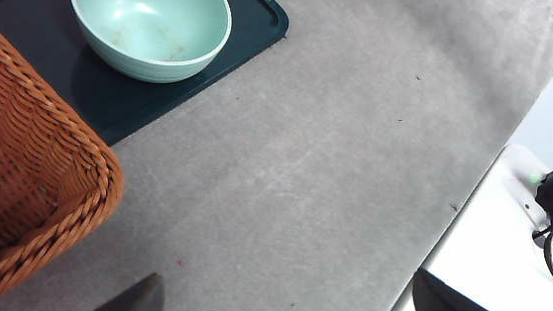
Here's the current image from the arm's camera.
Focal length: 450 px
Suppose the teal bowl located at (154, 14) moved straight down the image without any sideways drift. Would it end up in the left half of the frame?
yes

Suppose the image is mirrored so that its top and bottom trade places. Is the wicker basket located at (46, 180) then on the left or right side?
left

